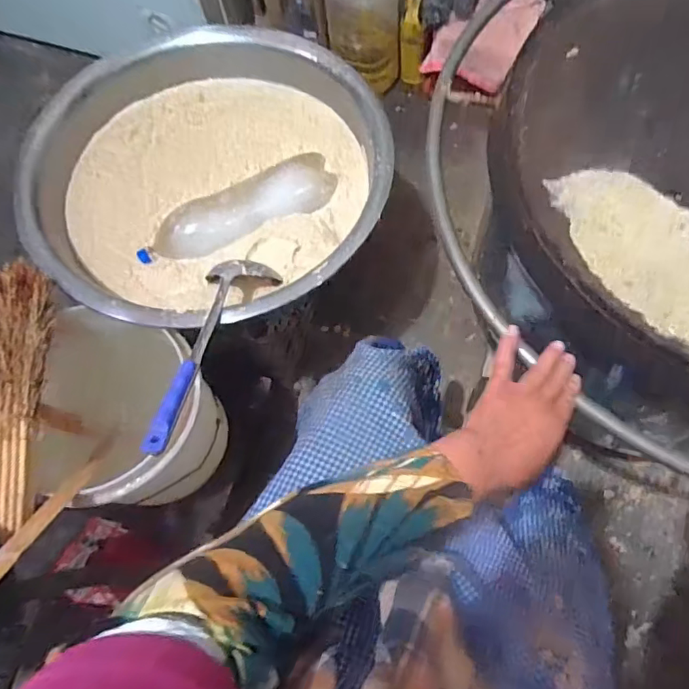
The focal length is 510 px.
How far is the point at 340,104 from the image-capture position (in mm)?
1038

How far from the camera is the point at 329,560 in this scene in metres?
0.32

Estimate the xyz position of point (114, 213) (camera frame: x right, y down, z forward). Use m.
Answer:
(-0.344, -0.197, 0.855)

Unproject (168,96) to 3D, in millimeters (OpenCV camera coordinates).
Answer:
(-283, -407, 926)

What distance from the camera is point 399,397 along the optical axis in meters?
0.54

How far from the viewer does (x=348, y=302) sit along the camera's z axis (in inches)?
44.14

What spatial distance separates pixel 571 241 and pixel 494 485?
292 millimetres

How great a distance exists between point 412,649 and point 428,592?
0.07 meters

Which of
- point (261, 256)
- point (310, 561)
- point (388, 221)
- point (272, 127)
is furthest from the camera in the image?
point (388, 221)

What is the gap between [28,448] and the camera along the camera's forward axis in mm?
659

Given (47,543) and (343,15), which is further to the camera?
(343,15)

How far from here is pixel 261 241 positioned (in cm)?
82.0

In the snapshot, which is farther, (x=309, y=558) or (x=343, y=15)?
(x=343, y=15)

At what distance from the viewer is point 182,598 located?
26.5cm

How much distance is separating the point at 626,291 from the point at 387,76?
1004 millimetres

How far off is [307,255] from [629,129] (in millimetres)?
467

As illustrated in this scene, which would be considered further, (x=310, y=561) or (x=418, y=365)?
(x=418, y=365)

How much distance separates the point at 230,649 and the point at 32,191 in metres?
0.77

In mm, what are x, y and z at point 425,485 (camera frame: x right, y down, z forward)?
(60, 103, 361)

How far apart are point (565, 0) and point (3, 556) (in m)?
0.91

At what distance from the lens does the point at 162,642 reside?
0.797 ft

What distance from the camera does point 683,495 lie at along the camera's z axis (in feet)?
3.01

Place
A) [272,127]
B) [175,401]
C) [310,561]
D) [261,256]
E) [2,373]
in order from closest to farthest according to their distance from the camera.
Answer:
[310,561]
[175,401]
[2,373]
[261,256]
[272,127]
